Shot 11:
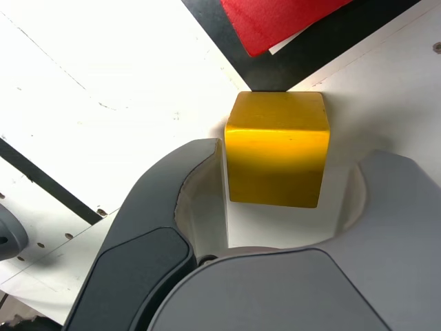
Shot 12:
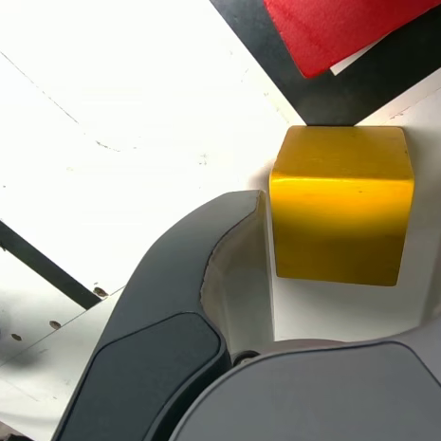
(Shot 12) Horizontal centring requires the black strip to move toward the right.
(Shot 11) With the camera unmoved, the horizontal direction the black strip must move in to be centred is right.
